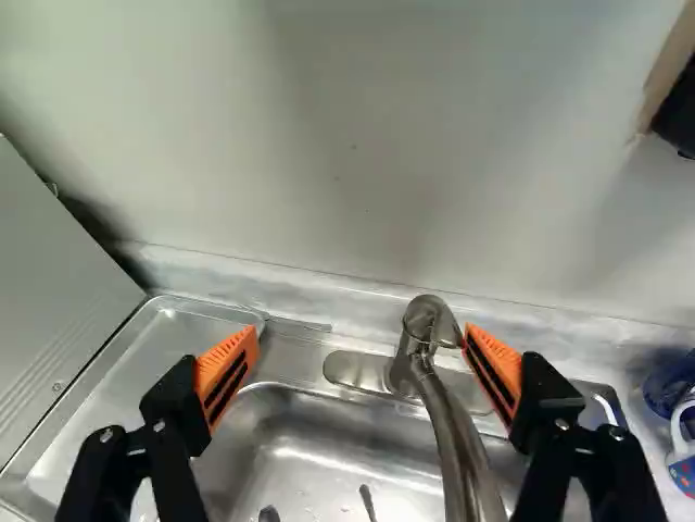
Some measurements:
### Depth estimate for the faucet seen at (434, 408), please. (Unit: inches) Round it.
8 in

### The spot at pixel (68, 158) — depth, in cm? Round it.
35 cm

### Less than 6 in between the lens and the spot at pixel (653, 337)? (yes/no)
No

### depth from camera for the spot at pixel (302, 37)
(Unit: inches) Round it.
8 in

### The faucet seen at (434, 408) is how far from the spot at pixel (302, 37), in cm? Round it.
32 cm

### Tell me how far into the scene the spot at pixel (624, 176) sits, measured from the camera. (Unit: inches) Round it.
9 in

